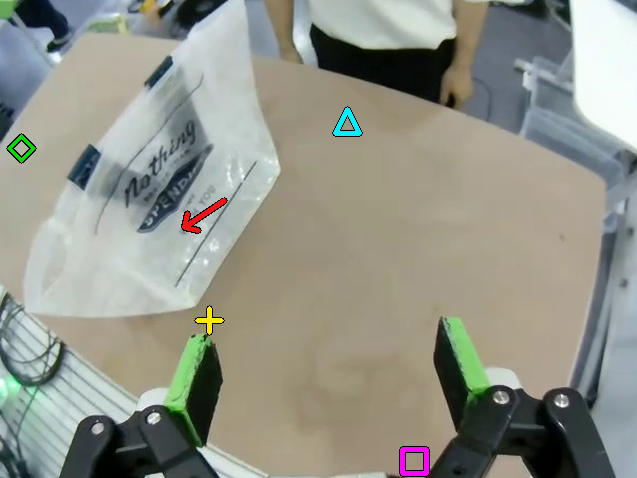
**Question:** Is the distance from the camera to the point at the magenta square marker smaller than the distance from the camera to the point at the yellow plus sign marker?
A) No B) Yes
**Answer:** B

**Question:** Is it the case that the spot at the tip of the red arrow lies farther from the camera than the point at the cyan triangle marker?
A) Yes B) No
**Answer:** B

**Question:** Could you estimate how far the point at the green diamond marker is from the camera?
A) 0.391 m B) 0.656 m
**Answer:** B

